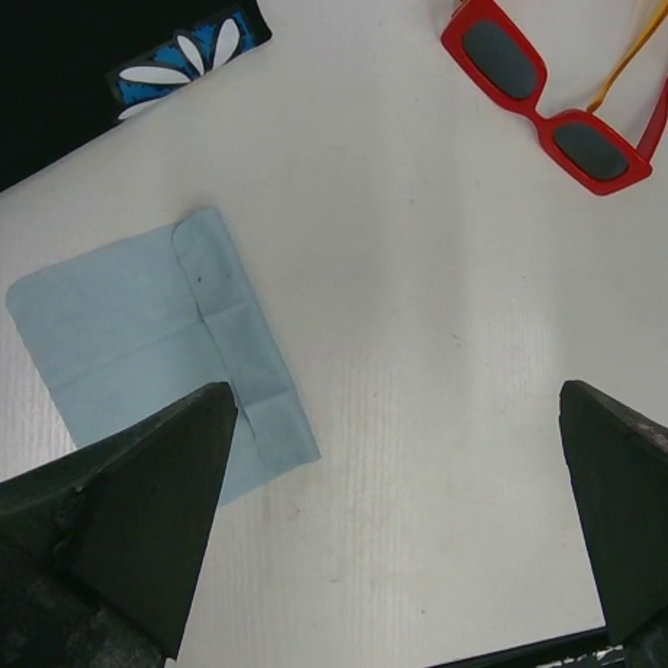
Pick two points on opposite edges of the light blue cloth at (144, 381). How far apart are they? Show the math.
Physical span ≈ 10.2 cm
Opposite edges: (62, 417), (268, 329)
Span in pixels = √((268 − 62)² + (417 − 329)²) = 224 px
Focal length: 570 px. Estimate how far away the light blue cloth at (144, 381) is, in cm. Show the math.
Distance from the camera = focal length × physical span ÷ span in pixels = 570 × 10.2 ÷ 224 = 26.0 cm
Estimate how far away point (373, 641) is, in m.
0.312
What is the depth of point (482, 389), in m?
0.335
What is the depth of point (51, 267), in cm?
25.7
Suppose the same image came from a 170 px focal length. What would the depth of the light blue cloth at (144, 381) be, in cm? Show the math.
Distance from the camera = focal length × physical span ÷ span in pixels = 170 × 10.2 ÷ 224 = 7.7 cm
